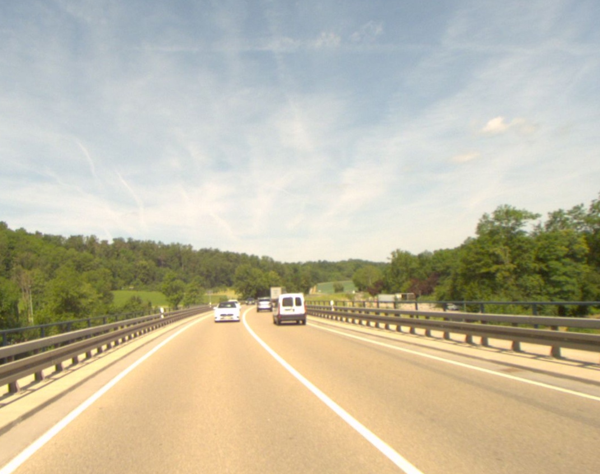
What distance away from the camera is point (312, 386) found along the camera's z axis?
371 inches

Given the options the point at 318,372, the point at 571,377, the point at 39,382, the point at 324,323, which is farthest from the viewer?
the point at 324,323

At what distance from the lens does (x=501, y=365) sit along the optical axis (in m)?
11.5

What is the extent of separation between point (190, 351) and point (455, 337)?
780cm

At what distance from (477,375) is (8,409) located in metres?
8.79

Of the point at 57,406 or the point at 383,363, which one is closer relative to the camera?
the point at 57,406

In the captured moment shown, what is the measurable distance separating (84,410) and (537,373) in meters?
8.23

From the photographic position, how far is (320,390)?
29.4ft

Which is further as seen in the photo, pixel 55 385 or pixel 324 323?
pixel 324 323

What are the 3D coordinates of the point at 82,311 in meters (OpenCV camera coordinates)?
(-29.72, 9.72, 64.45)

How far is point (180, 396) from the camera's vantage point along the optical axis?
8.47m

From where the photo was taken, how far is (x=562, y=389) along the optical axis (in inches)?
361

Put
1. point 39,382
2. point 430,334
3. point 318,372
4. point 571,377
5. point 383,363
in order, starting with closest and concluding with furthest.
point 39,382, point 571,377, point 318,372, point 383,363, point 430,334

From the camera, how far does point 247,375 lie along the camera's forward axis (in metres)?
10.9

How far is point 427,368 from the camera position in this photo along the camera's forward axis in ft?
38.0

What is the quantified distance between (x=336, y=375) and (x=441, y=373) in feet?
6.96

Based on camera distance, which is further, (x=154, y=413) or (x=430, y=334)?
(x=430, y=334)

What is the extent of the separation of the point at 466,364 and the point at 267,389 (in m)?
5.37

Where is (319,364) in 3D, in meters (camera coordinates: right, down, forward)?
(0.40, 3.14, 12.64)

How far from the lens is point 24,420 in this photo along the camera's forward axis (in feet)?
20.8

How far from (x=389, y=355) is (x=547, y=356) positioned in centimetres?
375

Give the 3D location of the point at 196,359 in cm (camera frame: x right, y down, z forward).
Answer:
(-292, 338, 1362)

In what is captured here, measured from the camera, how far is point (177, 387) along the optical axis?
9.48 metres
